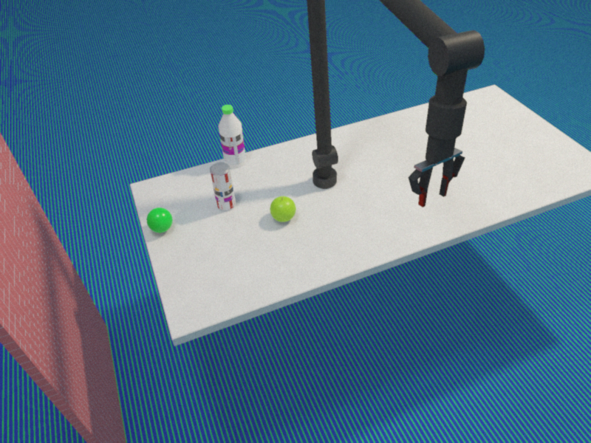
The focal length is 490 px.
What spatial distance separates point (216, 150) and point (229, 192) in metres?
1.327

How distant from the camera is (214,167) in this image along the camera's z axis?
1277 mm

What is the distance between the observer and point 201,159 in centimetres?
253.8

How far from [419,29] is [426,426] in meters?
1.243

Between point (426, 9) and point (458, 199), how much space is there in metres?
0.710

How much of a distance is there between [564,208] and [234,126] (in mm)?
1610

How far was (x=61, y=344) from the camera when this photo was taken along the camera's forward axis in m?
1.165

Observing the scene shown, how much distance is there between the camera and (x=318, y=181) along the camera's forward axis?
4.553 feet

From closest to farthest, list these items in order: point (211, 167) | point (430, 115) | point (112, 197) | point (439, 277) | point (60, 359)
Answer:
1. point (430, 115)
2. point (60, 359)
3. point (211, 167)
4. point (439, 277)
5. point (112, 197)

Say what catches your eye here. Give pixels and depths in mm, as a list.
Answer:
- can [222, 186]: 1288 mm
- bottle [232, 139]: 1407 mm
- ball [159, 220]: 1256 mm

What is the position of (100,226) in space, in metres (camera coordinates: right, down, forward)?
(-0.882, 0.022, 2.212)

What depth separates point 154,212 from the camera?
126.3 centimetres

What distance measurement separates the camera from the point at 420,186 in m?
0.820

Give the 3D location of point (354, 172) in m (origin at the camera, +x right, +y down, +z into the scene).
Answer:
(0.176, -0.146, 1.453)

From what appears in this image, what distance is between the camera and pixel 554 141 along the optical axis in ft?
5.012

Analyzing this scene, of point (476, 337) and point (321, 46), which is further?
point (476, 337)

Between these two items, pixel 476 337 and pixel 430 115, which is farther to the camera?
pixel 476 337

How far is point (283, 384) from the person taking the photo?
1.648 metres
